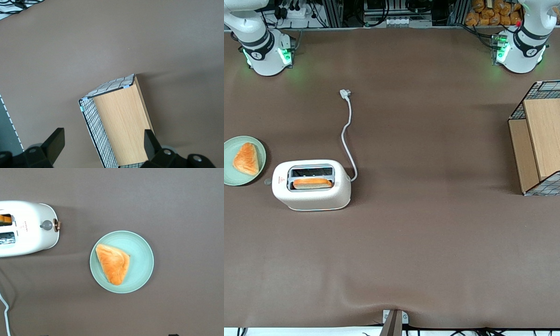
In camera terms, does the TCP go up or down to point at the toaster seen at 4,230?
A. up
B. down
A
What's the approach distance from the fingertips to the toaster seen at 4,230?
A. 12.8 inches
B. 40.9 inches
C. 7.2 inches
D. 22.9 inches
A
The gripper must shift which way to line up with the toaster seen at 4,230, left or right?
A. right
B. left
B
